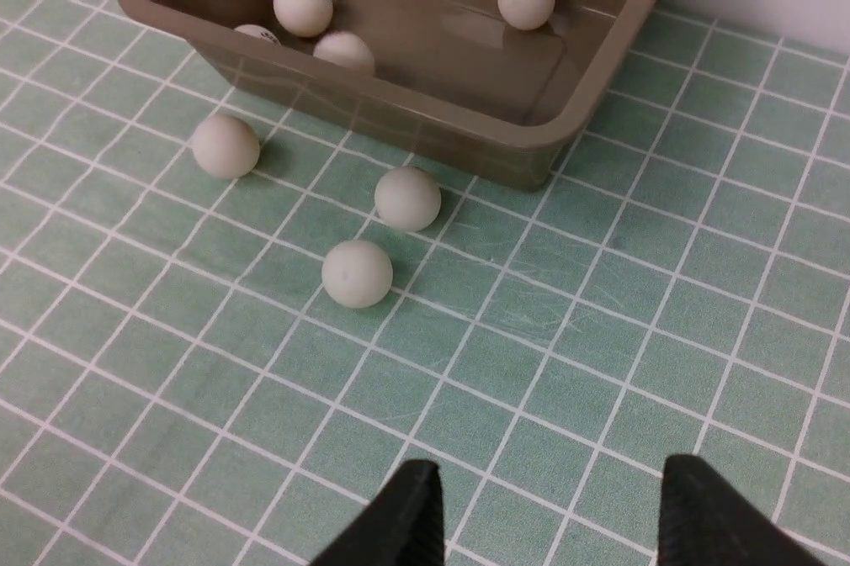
Depth reading at the table tennis ball at (408,190) (inches)?
17.8 inches.
Depth reading at the white ball at (356,270) (inches)?
16.8 inches.
Find the true width of the table tennis ball at (408,190). (Unit: inches)
1.6 inches.
Quick check: how far is the table tennis ball at (408,190) from the white ball at (356,270) (inches)?
2.4 inches.
How wide must the gripper open to fit around the white ball at (356,270) (inches)?
1.6 inches.
